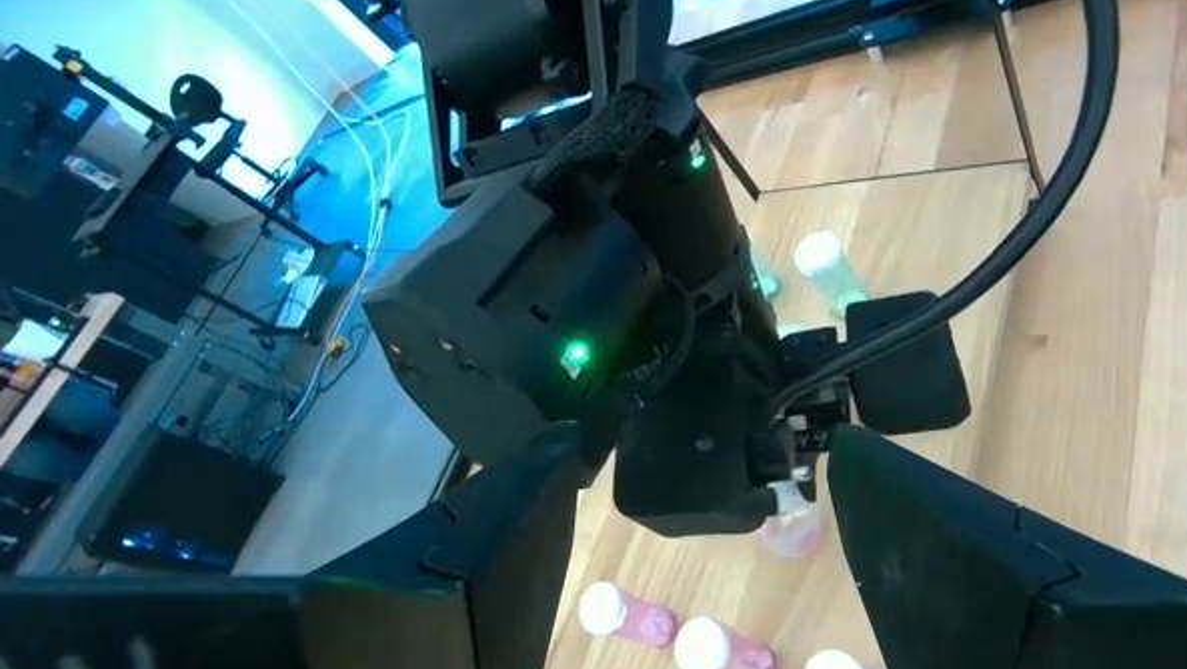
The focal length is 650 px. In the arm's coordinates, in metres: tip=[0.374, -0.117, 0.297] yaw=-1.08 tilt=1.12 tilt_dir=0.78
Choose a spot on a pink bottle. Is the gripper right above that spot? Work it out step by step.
Pink bottle: at (615, 613)
Going straight down, the gripper lands: below the image
Error right in the image ≈ -0.157 m
Error up in the image ≈ 0.057 m
Image right, in the arm's axes = (cos(yaw), sin(yaw)) = (cos(-1.08), sin(-1.08)) = (0.471, -0.882)
Image up, in the arm's axes = (-sin(yaw), cos(yaw)) = (0.882, 0.471)
Move = error right · image right + error up · image up = -0.157 · (0.471, -0.882) + 0.057 · (0.882, 0.471) = (-0.024, 0.165) m
New position = tip + move = (0.374, -0.117) + (-0.024, 0.165) = (0.350, 0.048) m
Distance to move = √((-0.024)² + 0.165²) = 0.167 m
Lined up (within 0.02 m)? 0.167 ≥ 0.02, so no
